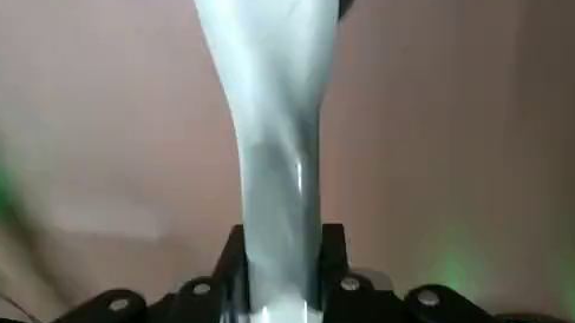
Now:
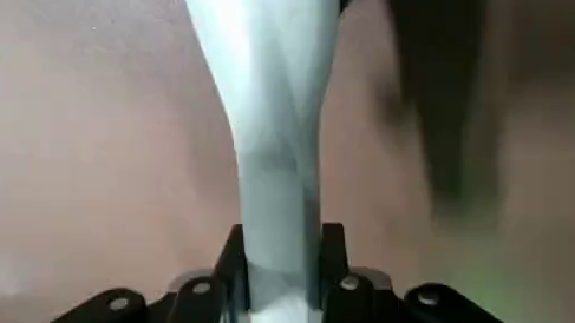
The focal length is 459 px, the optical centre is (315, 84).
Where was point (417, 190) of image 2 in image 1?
[409, 164]
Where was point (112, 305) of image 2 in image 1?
on the gripper
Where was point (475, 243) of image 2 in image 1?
[438, 192]
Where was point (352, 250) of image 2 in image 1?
[375, 198]
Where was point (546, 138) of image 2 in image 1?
[466, 138]
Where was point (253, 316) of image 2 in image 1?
moved
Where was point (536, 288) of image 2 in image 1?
[471, 216]
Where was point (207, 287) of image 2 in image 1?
on the gripper
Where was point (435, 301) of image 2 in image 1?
on the gripper
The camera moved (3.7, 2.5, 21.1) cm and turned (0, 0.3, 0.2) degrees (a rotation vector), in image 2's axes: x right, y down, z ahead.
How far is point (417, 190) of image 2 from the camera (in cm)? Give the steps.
Match in image 1: (409, 164)
Lens distortion: small
Without the rotation = (409, 164) rotated by (0, -0.3, -0.2) degrees = (407, 164)
Parallax in y = 164 − 190 = -26 px
Pixels from centre = 164 − 84 = 80 px
Depth = (focal length × move down − pixels from centre × move ahead) / parallax = (459 × 2.5 − 80 × 21.1) / (-26) = (1147.5 − 1688) / (-26) = -540.5 / (-26) = 20.8 cm
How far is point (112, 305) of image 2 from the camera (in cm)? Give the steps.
Match in image 1: it moves with the camera, so can't triangulate
Depth by eye ≈ 10.1 cm
